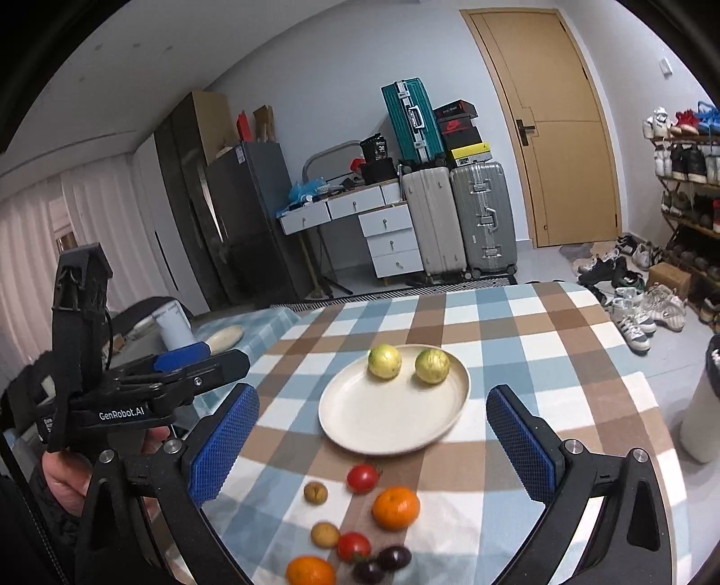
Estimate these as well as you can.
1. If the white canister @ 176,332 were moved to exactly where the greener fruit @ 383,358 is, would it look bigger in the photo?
Yes
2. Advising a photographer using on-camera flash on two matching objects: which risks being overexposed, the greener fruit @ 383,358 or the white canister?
The greener fruit
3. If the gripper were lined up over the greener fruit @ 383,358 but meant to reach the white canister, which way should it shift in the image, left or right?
Left
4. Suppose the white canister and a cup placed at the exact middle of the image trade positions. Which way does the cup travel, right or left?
Left
